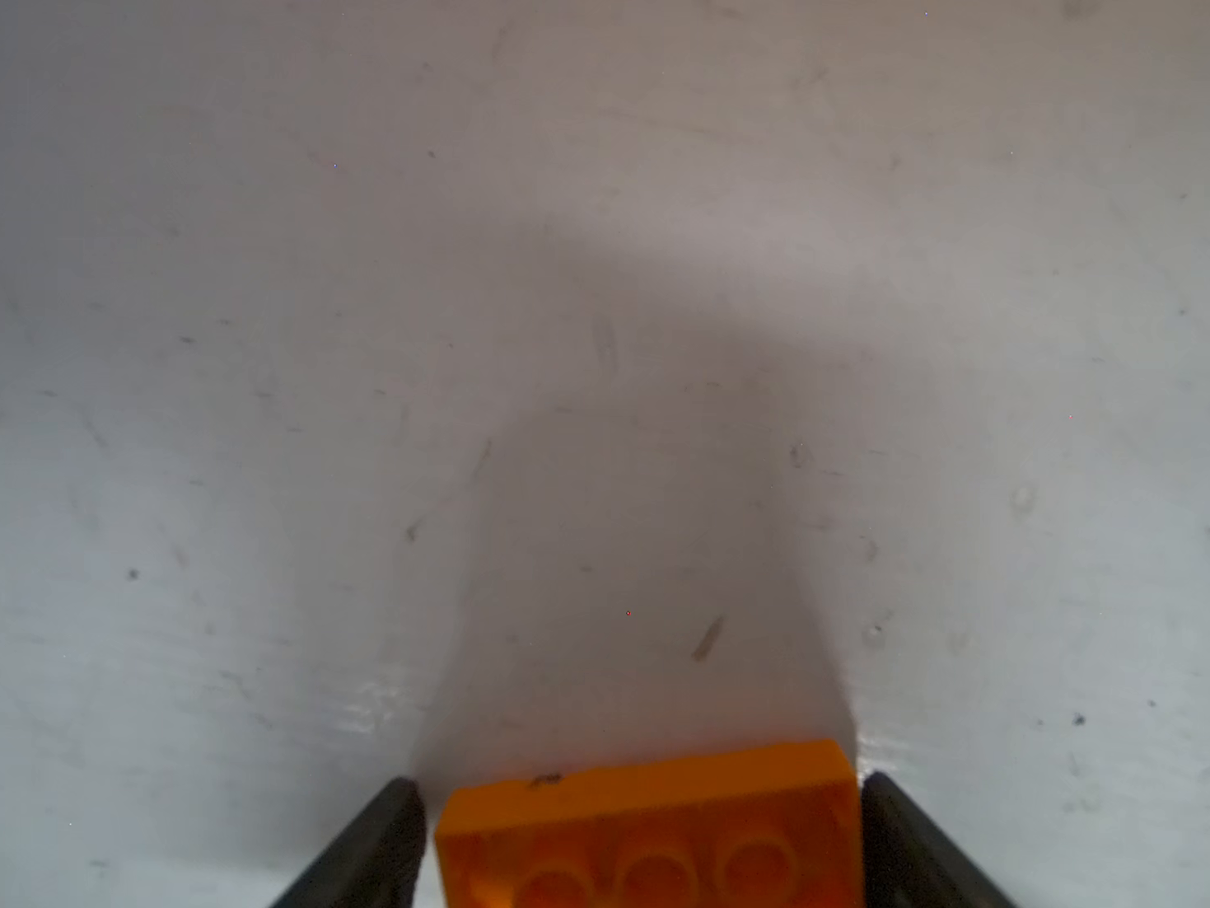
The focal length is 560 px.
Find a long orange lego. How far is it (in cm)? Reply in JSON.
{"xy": [678, 873], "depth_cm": 8.7}
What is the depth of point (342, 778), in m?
0.096
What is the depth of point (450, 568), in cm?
9.1
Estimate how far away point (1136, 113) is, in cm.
8.2
